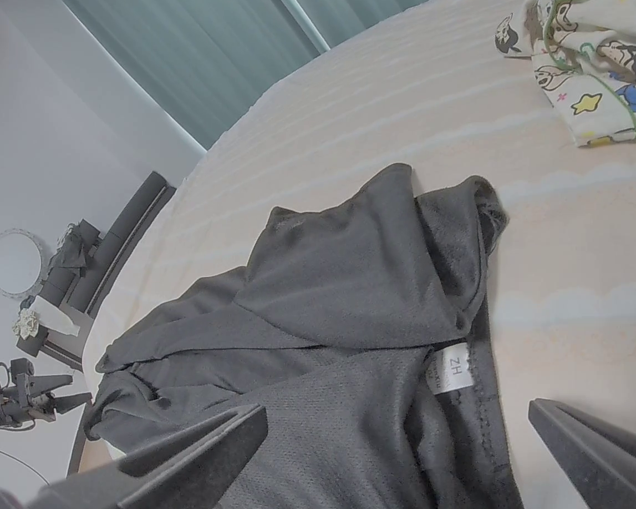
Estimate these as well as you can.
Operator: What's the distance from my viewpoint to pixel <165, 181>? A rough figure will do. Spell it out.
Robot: Two thousand two hundred fifty-four millimetres
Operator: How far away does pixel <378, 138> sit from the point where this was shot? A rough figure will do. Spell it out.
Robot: Two hundred eighty-six millimetres
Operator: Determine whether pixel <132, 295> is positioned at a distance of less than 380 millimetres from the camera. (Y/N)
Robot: N
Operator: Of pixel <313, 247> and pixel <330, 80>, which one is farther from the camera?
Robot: Pixel <330, 80>
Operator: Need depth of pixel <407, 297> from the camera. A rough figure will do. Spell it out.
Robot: One hundred twenty-four millimetres
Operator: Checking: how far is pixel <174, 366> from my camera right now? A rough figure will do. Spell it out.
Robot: Two hundred sixty-seven millimetres
